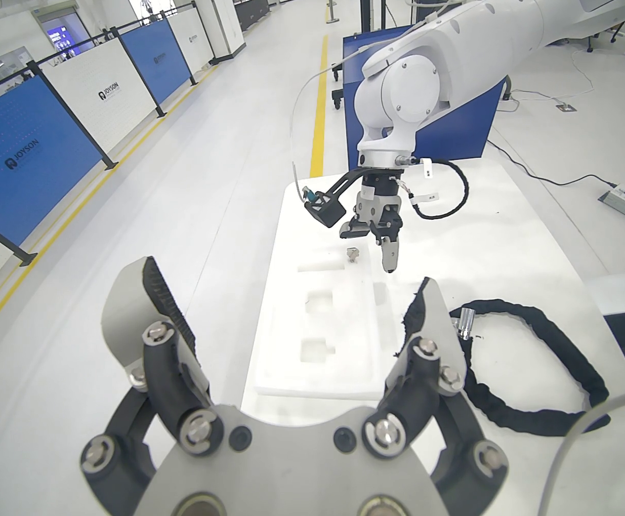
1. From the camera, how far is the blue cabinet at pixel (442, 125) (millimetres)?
716 mm, roughly.
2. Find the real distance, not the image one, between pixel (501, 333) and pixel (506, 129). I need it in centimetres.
The distance is about 210.8 cm.
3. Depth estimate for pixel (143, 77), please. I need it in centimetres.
328.0 cm, roughly.
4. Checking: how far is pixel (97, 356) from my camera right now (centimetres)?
I'd estimate 116.0 cm.
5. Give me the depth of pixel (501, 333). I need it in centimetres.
About 39.9 cm from the camera.
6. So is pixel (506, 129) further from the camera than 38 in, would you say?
Yes.
